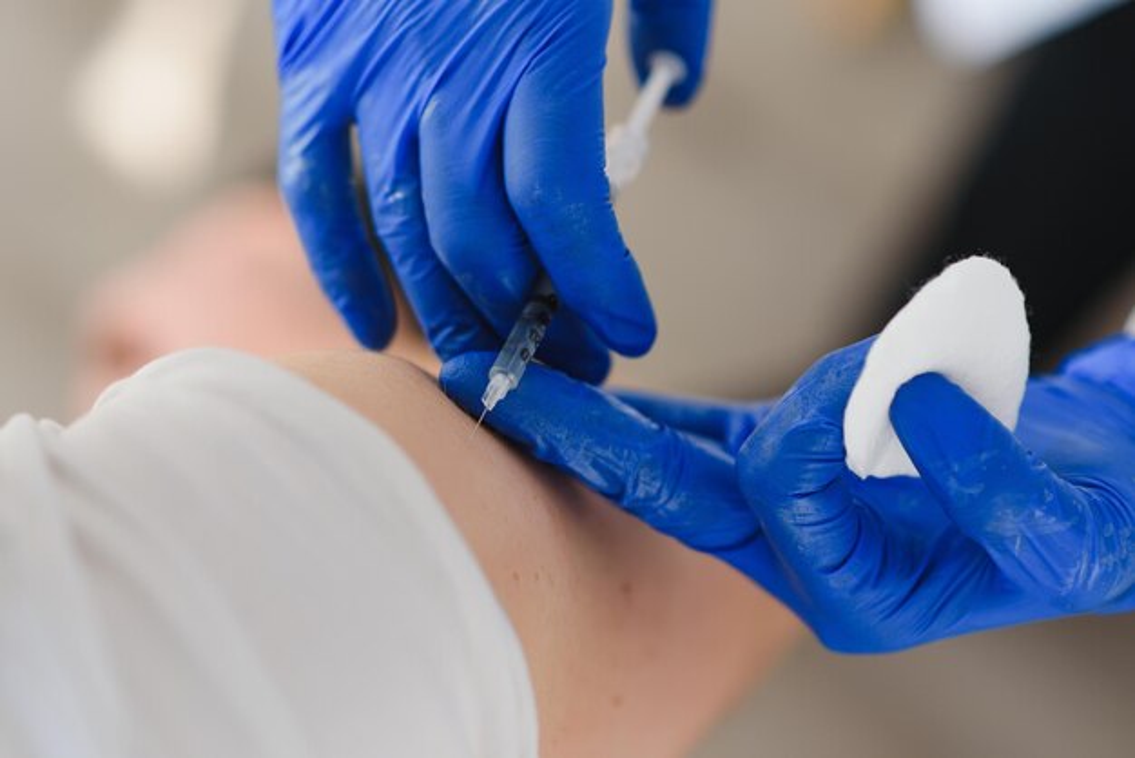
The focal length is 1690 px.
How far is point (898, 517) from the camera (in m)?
0.409
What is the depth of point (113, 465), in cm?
31.8
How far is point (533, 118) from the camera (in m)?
0.404
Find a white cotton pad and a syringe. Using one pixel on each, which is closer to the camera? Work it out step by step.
White cotton pad: pixel (947, 347), depth ≈ 34.9 cm
Syringe: pixel (619, 180), depth ≈ 44.4 cm
Depths: 34.9 < 44.4
Answer: white cotton pad
